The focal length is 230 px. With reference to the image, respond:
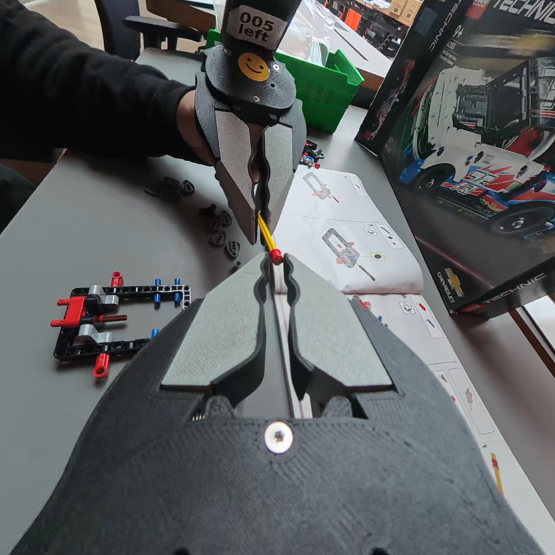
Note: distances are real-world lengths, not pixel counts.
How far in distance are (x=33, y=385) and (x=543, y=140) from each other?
0.475 m

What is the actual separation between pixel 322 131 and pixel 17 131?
490 mm

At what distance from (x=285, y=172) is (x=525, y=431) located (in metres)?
0.330

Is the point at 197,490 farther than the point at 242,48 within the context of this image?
No

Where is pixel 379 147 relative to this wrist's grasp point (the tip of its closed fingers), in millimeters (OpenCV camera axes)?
(219, -263, 344)

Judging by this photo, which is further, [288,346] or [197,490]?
[288,346]

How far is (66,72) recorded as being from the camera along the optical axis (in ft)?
0.752

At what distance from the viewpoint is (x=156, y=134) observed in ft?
0.844

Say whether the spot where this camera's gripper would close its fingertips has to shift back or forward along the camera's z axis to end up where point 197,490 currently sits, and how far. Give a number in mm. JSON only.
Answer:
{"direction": "back", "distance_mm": 110}

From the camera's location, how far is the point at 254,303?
0.307 feet

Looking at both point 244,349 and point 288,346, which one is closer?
point 244,349

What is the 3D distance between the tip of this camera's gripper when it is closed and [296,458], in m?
0.117

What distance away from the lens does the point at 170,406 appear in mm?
59

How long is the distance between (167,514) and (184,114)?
28.5 centimetres

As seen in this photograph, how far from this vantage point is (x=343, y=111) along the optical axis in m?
0.476

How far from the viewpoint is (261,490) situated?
0.139 ft

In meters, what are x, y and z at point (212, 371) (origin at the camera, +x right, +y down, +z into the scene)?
(-0.019, 0.027, 0.068)

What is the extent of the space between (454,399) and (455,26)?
0.518m

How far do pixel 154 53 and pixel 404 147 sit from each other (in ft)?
1.897

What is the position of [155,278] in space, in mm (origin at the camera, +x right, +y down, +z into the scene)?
(-114, 1, 218)

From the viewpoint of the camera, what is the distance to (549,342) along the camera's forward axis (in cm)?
30.4

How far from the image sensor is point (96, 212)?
244 mm

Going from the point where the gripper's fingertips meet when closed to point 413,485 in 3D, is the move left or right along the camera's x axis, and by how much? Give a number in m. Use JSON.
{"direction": "right", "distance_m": 0.026}

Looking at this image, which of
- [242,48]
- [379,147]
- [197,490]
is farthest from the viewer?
[379,147]

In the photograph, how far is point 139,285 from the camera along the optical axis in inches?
8.32

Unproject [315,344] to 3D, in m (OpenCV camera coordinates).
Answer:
(0.012, 0.022, 0.076)

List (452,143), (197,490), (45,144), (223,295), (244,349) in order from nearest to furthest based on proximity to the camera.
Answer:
1. (197,490)
2. (244,349)
3. (223,295)
4. (45,144)
5. (452,143)
